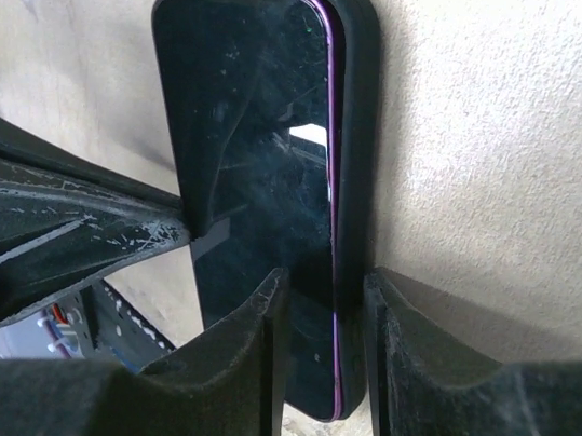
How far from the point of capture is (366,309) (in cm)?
12.8

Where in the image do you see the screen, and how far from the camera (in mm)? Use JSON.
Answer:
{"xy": [244, 103], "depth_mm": 138}

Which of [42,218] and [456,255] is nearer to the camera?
[456,255]

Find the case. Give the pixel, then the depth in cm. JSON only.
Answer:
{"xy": [355, 124], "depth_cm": 12.1}

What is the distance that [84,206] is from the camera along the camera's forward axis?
16.2cm

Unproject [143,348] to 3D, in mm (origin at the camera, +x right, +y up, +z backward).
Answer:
(-102, -91, -334)

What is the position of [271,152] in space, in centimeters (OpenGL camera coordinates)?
(-0.5, 1.9, -13.8)

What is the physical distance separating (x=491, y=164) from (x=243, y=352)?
71 mm

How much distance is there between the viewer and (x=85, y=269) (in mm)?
177

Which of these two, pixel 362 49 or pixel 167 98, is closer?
pixel 362 49

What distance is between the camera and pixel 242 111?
140 millimetres

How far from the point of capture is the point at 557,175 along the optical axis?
0.319 ft

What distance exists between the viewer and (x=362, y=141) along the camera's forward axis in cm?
12.5

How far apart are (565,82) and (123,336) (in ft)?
1.11

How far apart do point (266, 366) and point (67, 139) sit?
253 millimetres

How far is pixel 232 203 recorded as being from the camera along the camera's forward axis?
0.522 ft

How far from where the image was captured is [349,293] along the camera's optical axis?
14.5 centimetres

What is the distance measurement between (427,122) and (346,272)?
0.05 meters
